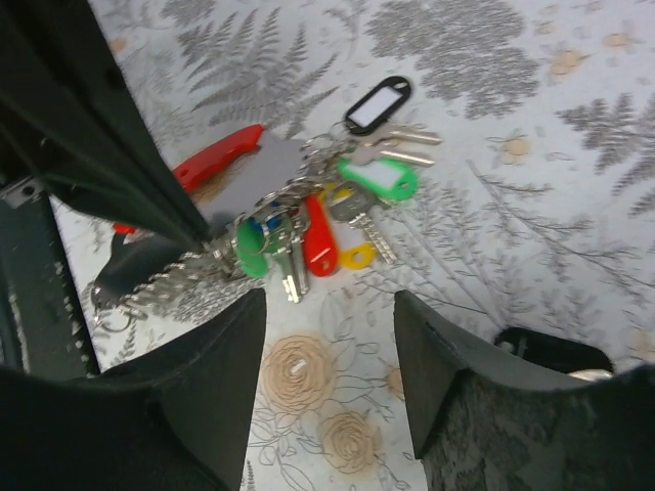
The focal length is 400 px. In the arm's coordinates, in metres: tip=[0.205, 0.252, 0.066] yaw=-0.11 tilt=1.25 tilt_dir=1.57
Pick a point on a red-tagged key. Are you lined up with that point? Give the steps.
Red-tagged key: pixel (319, 244)
Going straight down, the gripper lands at: (364, 326)
Error right in the image ≈ -0.021 m
Error up in the image ≈ 0.042 m
Image right, in the arm's axes = (cos(yaw), sin(yaw)) = (cos(-0.11), sin(-0.11)) = (0.994, -0.110)
Image up, in the arm's axes = (-sin(yaw), cos(yaw)) = (0.110, 0.994)
Move = error right · image right + error up · image up = -0.021 · (0.994, -0.110) + 0.042 · (0.110, 0.994) = (-0.016, 0.044) m
New position = tip + move = (0.205, 0.252) + (-0.016, 0.044) = (0.189, 0.296) m
Distance to move = √((-0.016)² + 0.044²) = 0.047 m
Lined up (within 0.02 m)? 0.047 ≥ 0.02, so no
